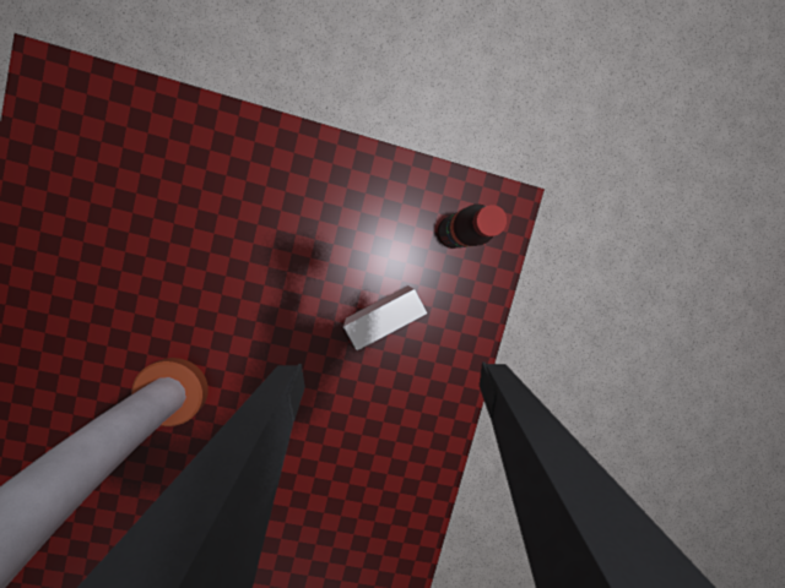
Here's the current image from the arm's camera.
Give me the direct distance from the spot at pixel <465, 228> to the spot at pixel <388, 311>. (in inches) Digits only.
5
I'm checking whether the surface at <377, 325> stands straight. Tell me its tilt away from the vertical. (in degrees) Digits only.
90
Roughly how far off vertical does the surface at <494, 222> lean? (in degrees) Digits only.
90
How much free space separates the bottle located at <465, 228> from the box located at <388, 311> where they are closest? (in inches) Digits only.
3
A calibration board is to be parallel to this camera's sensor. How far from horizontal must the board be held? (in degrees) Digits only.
8
